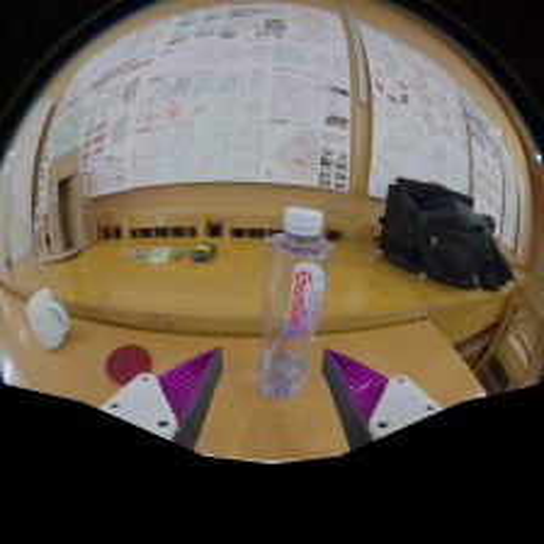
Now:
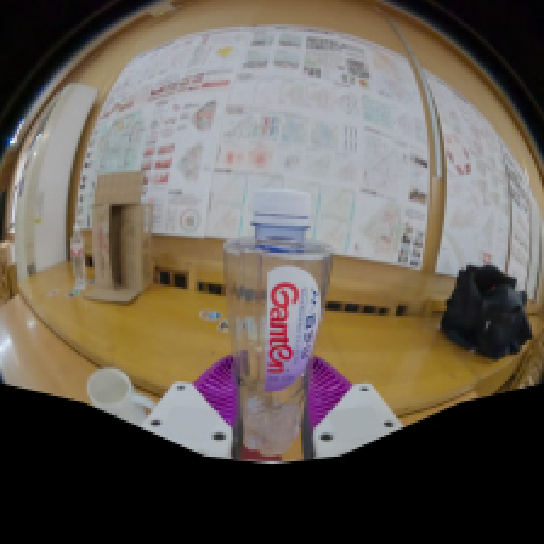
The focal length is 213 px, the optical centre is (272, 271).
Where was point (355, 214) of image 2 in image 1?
[264, 143]
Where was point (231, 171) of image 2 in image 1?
[150, 128]
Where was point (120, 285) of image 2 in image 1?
[69, 247]
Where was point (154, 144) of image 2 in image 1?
[93, 124]
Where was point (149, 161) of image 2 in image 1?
[89, 139]
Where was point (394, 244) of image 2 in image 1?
[312, 167]
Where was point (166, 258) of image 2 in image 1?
[105, 217]
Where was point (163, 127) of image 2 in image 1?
[100, 109]
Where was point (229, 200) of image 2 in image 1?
[148, 152]
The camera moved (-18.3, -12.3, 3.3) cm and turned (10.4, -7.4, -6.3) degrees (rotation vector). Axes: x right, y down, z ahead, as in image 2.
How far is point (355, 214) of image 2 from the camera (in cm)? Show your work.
Same point in image 1: (264, 143)
Lens distortion: too large to triangulate
Estimated depth: about 67.0 cm
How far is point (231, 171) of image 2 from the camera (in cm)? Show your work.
Same point in image 1: (150, 128)
Lens distortion: too large to triangulate
Estimated depth: about 66.0 cm
